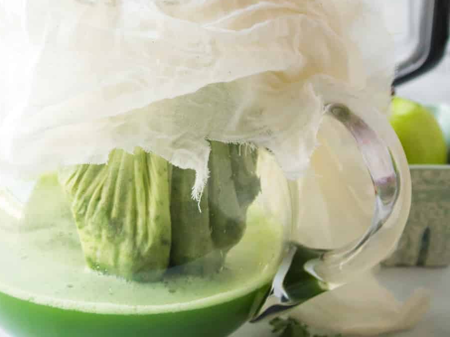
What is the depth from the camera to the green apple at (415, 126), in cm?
66.1
